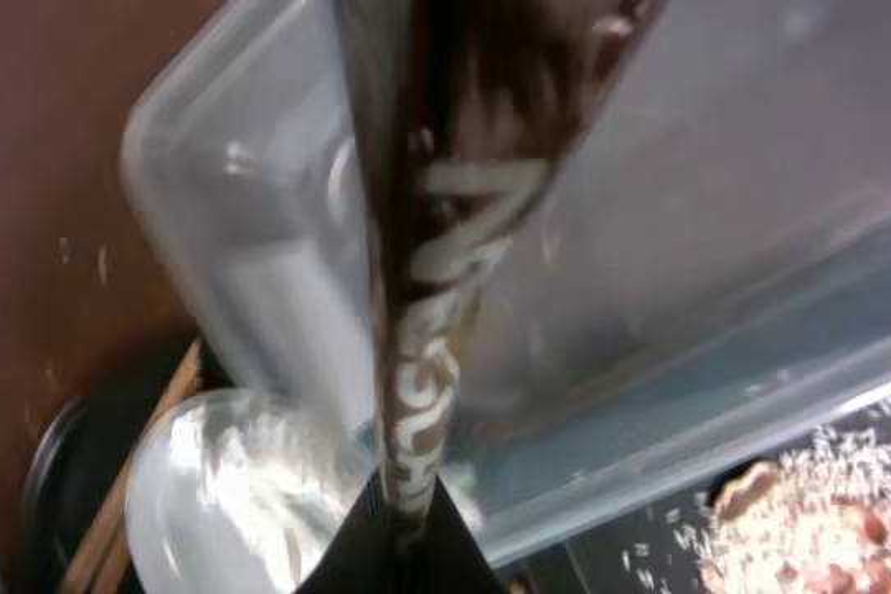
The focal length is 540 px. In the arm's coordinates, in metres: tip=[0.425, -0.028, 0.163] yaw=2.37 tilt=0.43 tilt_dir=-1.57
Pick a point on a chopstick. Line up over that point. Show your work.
Chopstick: at (104, 537)
Going straight down, the gripper lands at: (513, 328)
Error right in the image: about -0.259 m
Error up in the image: about -0.154 m
Image right, in the arm's axes = (cos(yaw), sin(yaw)) = (cos(2.37), sin(2.37)) = (-0.717, 0.697)
Image up, in the arm's axes = (-sin(yaw), cos(yaw)) = (-0.697, -0.717)
Move = error right * image right + error up * image up = -0.259 * (-0.717, 0.697) + (-0.154) * (-0.697, -0.717) = (0.293, -0.070) m
Goal = tip + move = (0.425, -0.028) + (0.293, -0.070) = (0.718, -0.098) m
Length of the move = sqrt(0.293^2 + (-0.070)^2) = 0.301 m
Lined up already (within 0.02 m)? 0.301 >= 0.02, so no
